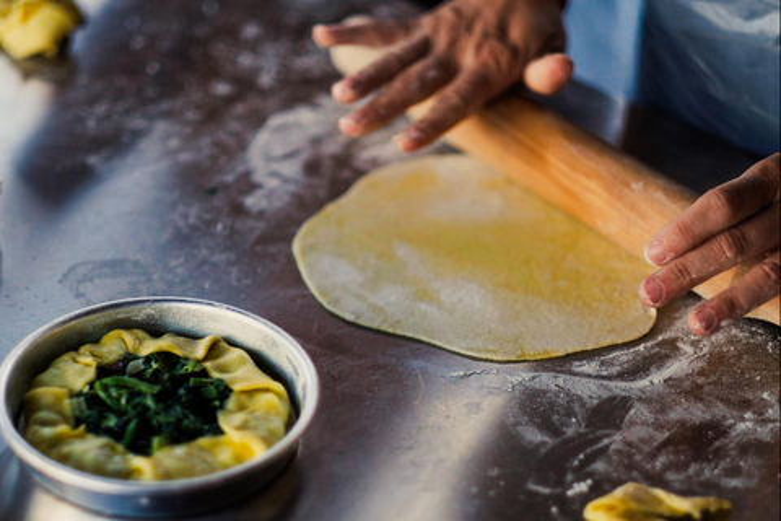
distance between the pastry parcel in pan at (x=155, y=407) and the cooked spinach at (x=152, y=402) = 0.003 meters
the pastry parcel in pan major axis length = 0.145 meters
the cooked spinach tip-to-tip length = 0.087 meters
